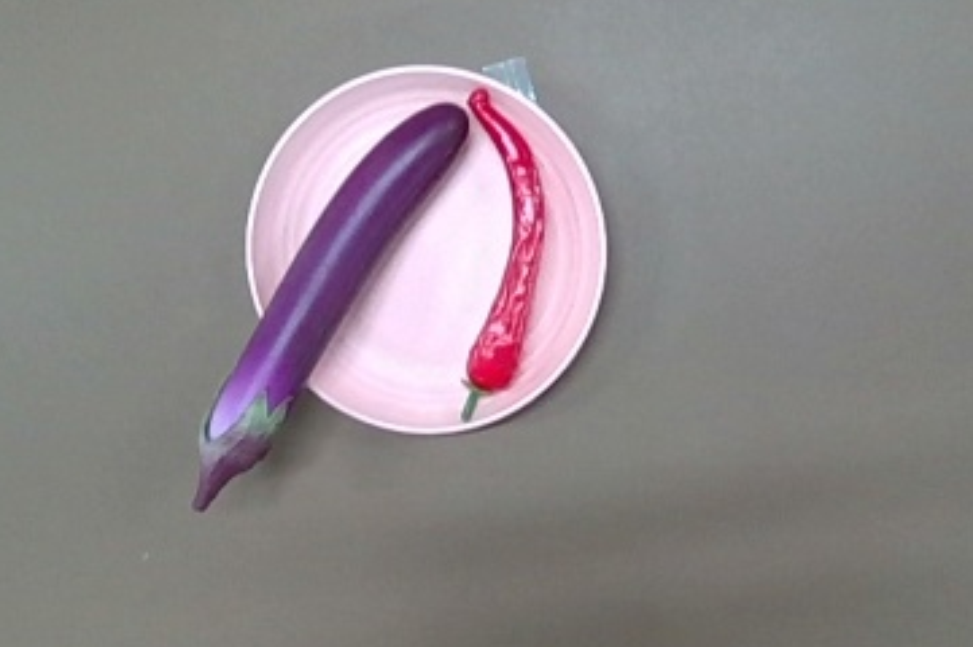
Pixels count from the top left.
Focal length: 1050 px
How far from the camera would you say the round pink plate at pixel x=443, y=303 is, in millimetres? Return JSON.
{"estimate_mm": 584}
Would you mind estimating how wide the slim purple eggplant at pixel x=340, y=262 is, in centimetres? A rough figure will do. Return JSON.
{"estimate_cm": 4}
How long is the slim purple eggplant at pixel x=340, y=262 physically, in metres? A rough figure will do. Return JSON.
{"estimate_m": 0.23}
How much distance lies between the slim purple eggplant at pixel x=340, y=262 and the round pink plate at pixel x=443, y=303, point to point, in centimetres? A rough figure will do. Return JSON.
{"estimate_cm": 6}
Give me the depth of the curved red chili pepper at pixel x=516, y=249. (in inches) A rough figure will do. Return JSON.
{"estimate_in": 22}
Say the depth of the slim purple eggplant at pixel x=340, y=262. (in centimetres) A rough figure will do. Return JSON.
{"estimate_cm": 55}
